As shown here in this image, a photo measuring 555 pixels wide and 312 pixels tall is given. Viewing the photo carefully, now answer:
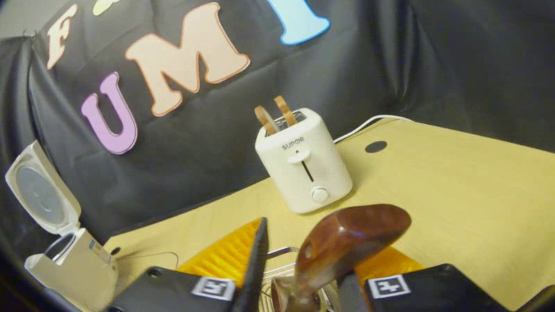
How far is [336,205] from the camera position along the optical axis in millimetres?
364

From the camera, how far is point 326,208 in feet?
1.22

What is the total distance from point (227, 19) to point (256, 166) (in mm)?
564

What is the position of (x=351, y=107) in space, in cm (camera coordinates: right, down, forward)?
(22.9, -16.8, 65.2)

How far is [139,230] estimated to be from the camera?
0.63m

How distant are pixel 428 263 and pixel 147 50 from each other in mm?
904

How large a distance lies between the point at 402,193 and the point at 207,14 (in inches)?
31.12

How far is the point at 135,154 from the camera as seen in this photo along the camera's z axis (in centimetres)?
69.5

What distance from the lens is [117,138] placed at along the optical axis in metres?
0.67

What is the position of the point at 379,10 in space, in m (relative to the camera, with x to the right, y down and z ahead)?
(0.343, -0.565, 0.556)

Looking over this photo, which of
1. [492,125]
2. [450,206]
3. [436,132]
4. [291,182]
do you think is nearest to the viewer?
[450,206]

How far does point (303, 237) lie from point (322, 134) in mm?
187

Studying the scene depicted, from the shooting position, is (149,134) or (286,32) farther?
(149,134)

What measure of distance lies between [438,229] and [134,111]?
0.86 m

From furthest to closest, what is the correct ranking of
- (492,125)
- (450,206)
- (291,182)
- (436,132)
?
(492,125), (436,132), (291,182), (450,206)

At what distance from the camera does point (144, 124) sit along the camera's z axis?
66.4 cm

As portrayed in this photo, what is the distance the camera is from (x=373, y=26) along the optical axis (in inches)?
22.62

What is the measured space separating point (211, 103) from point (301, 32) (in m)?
0.38

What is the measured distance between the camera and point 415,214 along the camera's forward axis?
9.94 inches

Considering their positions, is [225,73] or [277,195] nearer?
[277,195]

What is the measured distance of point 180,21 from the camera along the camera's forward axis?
1.868 ft

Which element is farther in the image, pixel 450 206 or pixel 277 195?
pixel 277 195

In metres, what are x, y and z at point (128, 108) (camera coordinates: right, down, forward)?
(-0.532, -0.167, 0.643)
